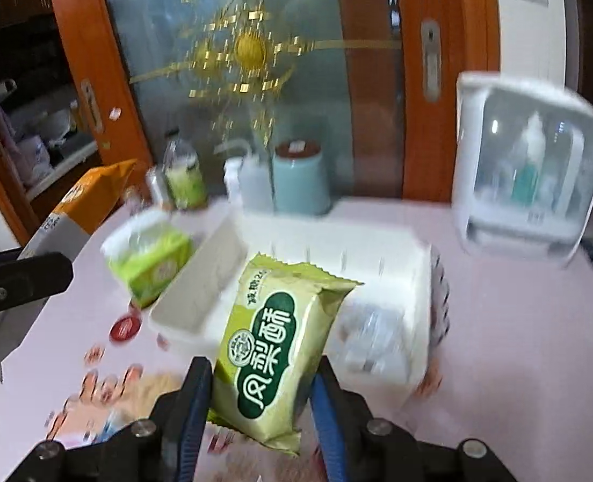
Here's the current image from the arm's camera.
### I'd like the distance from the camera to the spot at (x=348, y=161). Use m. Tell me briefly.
In camera coordinates, the spot at (x=348, y=161) has a depth of 0.714m.

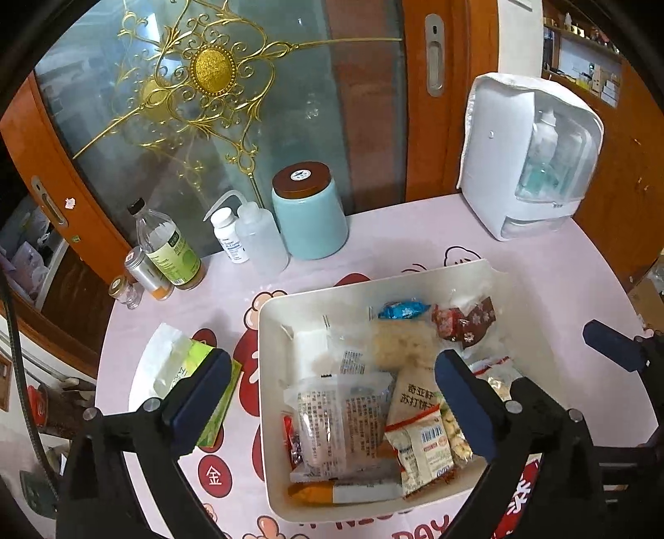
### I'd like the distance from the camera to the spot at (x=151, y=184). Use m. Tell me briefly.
In camera coordinates, the spot at (x=151, y=184) has a depth of 0.366m.

